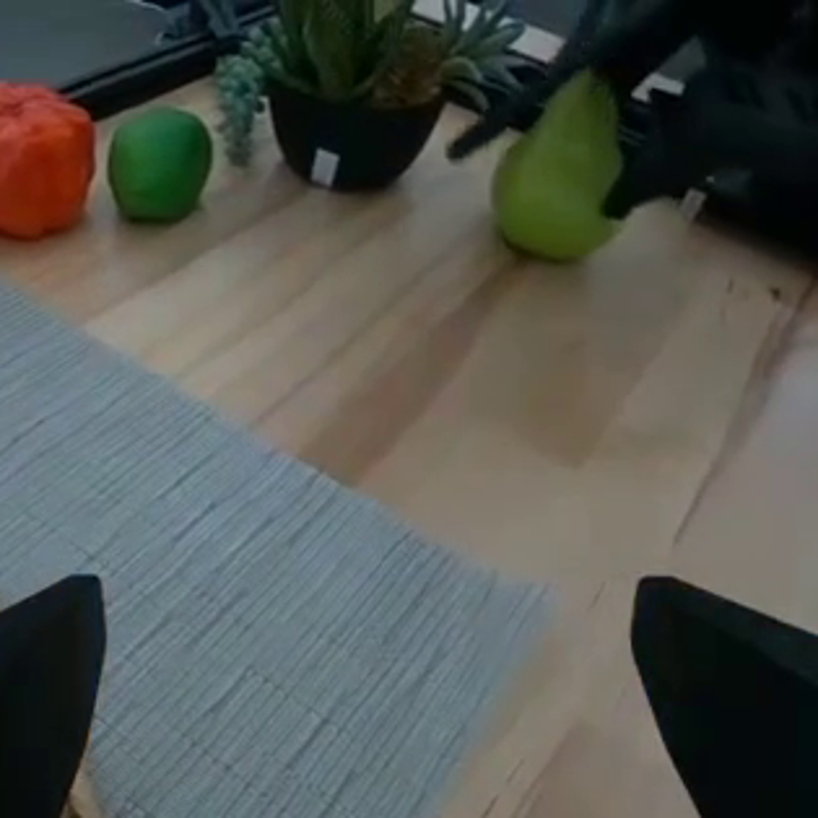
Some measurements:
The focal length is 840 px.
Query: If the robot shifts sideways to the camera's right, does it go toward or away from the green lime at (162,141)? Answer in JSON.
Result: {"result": "away from"}
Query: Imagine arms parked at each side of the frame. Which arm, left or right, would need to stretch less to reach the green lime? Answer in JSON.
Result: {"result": "left"}
